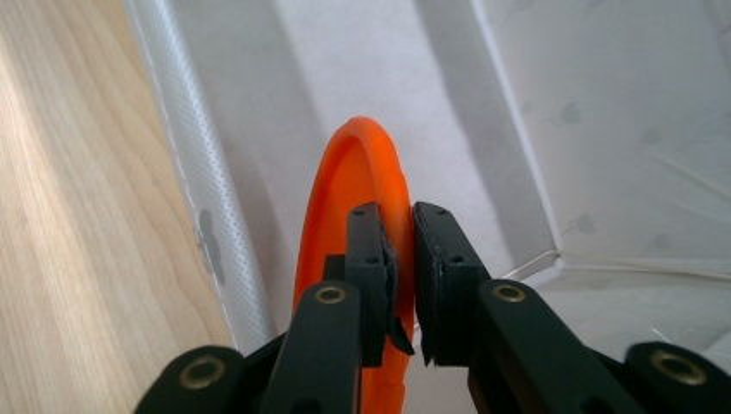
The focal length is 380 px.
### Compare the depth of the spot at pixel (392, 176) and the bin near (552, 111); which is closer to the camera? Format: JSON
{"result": "spot at pixel (392, 176)"}

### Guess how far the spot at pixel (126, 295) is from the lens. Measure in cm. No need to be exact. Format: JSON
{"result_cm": 24}

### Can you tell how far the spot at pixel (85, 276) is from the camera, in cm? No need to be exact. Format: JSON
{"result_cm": 23}

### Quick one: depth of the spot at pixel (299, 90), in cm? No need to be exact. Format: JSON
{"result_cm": 29}

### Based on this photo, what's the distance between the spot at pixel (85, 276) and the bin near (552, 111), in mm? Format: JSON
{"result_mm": 363}

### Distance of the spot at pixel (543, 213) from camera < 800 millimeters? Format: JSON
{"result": true}

